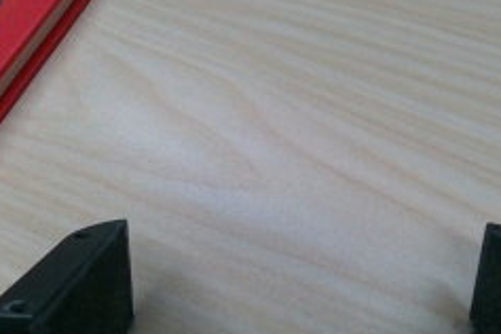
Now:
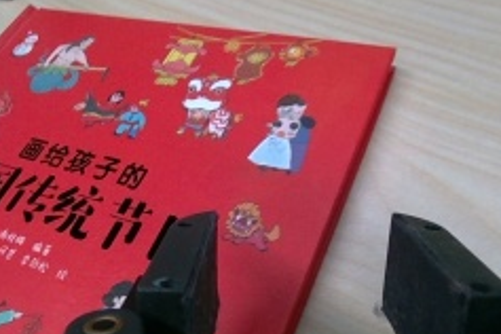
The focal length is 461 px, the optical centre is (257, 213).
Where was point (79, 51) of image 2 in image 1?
out of view
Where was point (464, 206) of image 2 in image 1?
[142, 84]
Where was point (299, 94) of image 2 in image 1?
out of view
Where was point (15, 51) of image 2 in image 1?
out of view
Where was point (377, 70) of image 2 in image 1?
out of view
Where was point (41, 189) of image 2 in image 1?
out of view
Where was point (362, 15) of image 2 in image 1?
out of view
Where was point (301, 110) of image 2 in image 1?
out of view
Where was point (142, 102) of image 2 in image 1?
out of view
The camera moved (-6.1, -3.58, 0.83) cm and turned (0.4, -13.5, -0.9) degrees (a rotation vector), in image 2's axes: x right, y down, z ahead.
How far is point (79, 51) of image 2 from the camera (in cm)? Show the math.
Match in image 1: out of view, so can't triangulate
Depth by eye ≈ 19.0 cm
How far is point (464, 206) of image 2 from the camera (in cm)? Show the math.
Match in image 1: (142, 84)
Lens distortion: small
With the camera's turn undone = (142, 84) rotated by (-0.4, 13.5, 0.9) degrees = (255, 90)
Disparity in x = 255 - 464 = -209 px
Pixels from centre = 255 - 257 = -2 px
Depth = (focal length · move right - pixels from centre · move ahead) / disparity = (461 · (-6.1) - (-2) · 0.83) / (-209) = (-2812.1 - (-1.66)) / (-209) = -2810.44 / (-209) = 13.4 cm
